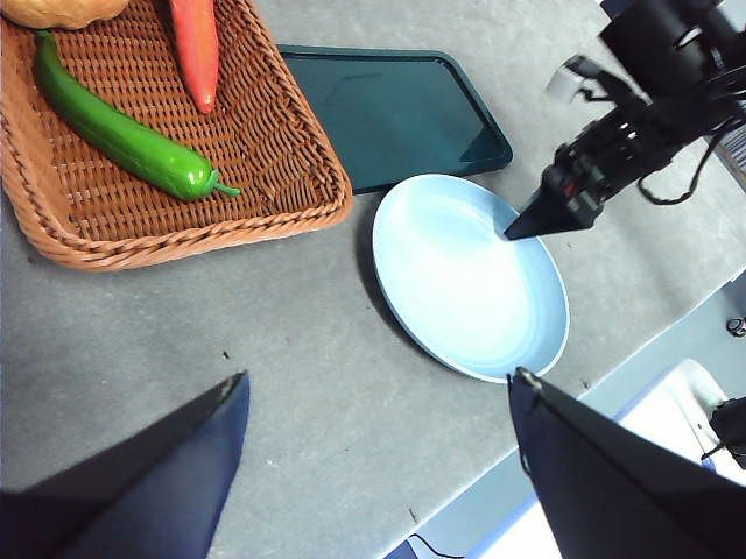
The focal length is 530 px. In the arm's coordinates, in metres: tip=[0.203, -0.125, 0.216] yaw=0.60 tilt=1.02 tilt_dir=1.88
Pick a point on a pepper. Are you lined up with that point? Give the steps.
Pepper: at (118, 131)
Where the gripper would land, going straight down: (218, 525)
Offset right in the image ≈ -0.106 m
Offset up in the image ≈ 0.210 m
Image right, in the arm's axes = (cos(yaw), sin(yaw)) = (cos(0.60), sin(0.60)) = (0.825, 0.565)
Image up, in the arm's axes = (-sin(yaw), cos(yaw)) = (-0.565, 0.825)
Move = offset right × image right + offset up × image up = -0.106 × (0.825, 0.565) + 0.210 × (-0.565, 0.825) = (-0.206, 0.113) m
New position = tip + move = (0.203, -0.125) + (-0.206, 0.113) = (-0.003, -0.012) m
Length of the move = √((-0.206)² + 0.113²) = 0.235 m
Lined up (within 0.02 m)? 0.235 ≥ 0.02, so no
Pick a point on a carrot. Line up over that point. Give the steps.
Carrot: at (196, 49)
Where the gripper would land, going straight down: (218, 525)
Offset right in the image ≈ -0.079 m
Offset up in the image ≈ 0.311 m
Image right, in the arm's axes = (cos(yaw), sin(yaw)) = (cos(0.60), sin(0.60)) = (0.825, 0.565)
Image up, in the arm's axes = (-sin(yaw), cos(yaw)) = (-0.565, 0.825)
Move = offset right × image right + offset up × image up = -0.079 × (0.825, 0.565) + 0.311 × (-0.565, 0.825) = (-0.241, 0.212) m
New position = tip + move = (0.203, -0.125) + (-0.241, 0.212) = (-0.038, 0.087) m
Length of the move = √((-0.241)² + 0.212²) = 0.321 m
Lined up already (within 0.02 m)? 0.321 ≥ 0.02, so no
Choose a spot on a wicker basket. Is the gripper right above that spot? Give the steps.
Wicker basket: at (269, 198)
Where the gripper would land, going straight down: (218, 525)
Offset right in the image ≈ -0.005 m (as if seen from straight overhead; perspective puts the point's pixel right of the landing spot)
Offset up in the image ≈ 0.218 m
Image right, in the arm's axes = (cos(yaw), sin(yaw)) = (cos(0.60), sin(0.60)) = (0.825, 0.565)
Image up, in the arm's axes = (-sin(yaw), cos(yaw)) = (-0.565, 0.825)
Move = offset right × image right + offset up × image up = -0.005 × (0.825, 0.565) + 0.218 × (-0.565, 0.825) = (-0.127, 0.177) m
New position = tip + move = (0.203, -0.125) + (-0.127, 0.177) = (0.076, 0.052) m
Length of the move = √((-0.127)² + 0.177²) = 0.218 m
Lined up (within 0.02 m)? 0.218 ≥ 0.02, so no
